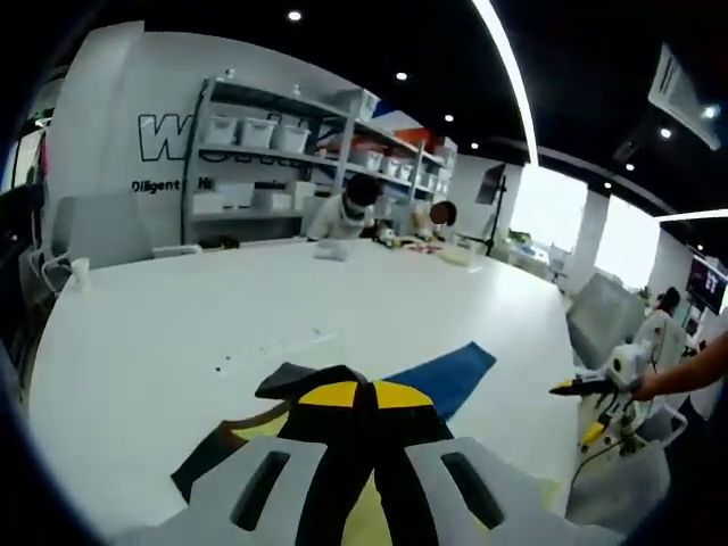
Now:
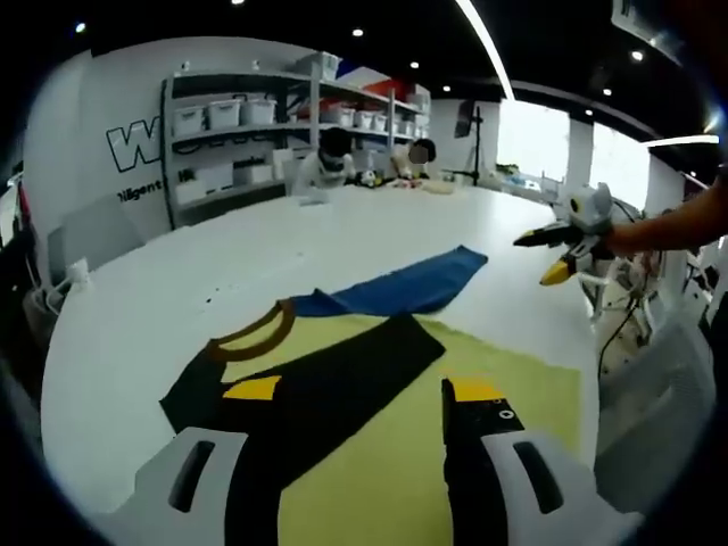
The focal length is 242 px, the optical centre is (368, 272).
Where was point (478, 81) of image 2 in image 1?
[506, 143]
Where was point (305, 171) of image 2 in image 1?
[326, 213]
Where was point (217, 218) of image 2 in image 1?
[234, 251]
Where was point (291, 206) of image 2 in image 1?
[310, 257]
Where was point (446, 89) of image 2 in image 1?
[474, 146]
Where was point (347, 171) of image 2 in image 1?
[366, 221]
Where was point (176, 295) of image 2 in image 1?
[182, 346]
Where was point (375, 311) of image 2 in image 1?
hidden
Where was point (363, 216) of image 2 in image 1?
[380, 287]
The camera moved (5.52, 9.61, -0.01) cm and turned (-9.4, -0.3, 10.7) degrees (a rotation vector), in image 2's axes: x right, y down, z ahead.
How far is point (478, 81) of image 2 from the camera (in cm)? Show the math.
Same point in image 1: (506, 143)
Lens distortion: too large to triangulate
Estimated depth ≈ 351.6 cm
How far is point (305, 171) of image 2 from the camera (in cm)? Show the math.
Same point in image 1: (326, 213)
Lens distortion: too large to triangulate
Estimated depth ≈ 150.7 cm
